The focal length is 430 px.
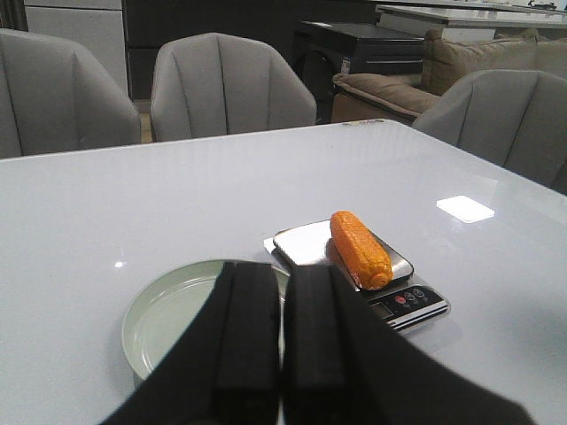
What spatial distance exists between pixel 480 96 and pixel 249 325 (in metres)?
1.258

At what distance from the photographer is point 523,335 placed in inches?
19.46

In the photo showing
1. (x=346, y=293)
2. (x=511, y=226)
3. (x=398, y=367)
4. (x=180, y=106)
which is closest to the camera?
(x=398, y=367)

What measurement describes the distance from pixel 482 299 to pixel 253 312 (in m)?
0.531

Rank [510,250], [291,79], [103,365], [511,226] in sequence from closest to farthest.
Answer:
[103,365] < [510,250] < [511,226] < [291,79]

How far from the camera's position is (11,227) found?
59.8 cm

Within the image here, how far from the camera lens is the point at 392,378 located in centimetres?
6.9

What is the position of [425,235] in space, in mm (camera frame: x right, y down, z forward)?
(217, 66, 669)

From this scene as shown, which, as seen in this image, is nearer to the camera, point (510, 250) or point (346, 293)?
point (346, 293)

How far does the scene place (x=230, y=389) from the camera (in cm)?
7.1

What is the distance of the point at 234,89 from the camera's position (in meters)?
1.278

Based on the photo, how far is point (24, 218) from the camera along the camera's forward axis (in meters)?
0.621

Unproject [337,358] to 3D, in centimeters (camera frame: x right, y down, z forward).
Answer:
(1.0, 3.1, 8.3)

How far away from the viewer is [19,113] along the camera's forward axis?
40.30 inches

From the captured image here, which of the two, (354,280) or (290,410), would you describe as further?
(354,280)

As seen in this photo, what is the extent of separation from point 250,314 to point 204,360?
0.60 inches

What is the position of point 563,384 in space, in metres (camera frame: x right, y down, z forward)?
(0.279, 0.192, 0.436)

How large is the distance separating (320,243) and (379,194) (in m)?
0.263

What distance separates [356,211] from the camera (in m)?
0.719

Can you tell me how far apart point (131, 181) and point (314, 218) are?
0.319 m

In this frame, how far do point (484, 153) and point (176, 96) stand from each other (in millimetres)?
866

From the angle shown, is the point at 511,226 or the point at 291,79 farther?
the point at 291,79

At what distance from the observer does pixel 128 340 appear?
409mm
